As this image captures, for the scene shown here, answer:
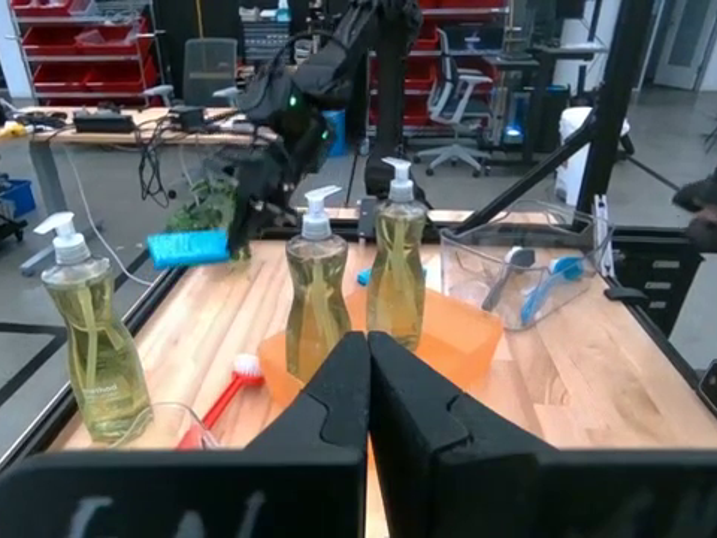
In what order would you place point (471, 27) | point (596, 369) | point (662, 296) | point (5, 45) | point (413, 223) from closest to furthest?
point (413, 223) < point (596, 369) < point (662, 296) < point (471, 27) < point (5, 45)

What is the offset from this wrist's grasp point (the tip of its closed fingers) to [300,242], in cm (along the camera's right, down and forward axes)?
(-5.9, -4.5, 35.9)

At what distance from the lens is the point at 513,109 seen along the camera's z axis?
3981mm

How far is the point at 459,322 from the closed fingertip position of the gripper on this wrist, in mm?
529

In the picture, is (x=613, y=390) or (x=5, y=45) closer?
(x=613, y=390)

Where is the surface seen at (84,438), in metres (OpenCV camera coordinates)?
(-0.298, 0.184, 0.500)

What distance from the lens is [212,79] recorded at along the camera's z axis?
3.459 meters

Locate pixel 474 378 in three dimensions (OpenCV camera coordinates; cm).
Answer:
(13.8, 13.3, 59.3)

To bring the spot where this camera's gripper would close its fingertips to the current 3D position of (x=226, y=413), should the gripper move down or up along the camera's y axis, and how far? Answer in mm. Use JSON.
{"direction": "down", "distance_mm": 144}

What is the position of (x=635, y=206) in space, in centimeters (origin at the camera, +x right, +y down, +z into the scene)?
(186.1, -41.8, 338.2)

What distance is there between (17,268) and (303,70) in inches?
107.34

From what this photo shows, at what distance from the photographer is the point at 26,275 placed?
250.5 centimetres

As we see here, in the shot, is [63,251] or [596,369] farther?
[596,369]

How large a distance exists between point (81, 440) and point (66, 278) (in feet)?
0.647

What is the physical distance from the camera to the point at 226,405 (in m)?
0.537

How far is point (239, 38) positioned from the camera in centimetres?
420.3

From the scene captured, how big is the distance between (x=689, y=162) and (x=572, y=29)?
150.7 centimetres

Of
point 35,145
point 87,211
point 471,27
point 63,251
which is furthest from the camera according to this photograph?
point 471,27

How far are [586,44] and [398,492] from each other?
4297 mm

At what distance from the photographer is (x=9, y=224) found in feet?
9.235

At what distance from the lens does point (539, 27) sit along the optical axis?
3.665 m

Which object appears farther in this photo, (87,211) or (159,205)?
(159,205)

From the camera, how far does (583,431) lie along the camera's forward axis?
53.7 centimetres

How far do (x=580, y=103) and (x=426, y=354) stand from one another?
3.765 meters

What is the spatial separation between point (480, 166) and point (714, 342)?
2.196m

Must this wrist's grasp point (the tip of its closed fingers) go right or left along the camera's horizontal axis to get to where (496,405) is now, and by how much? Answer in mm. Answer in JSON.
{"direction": "right", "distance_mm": 156}

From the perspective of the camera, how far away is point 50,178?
2586 mm
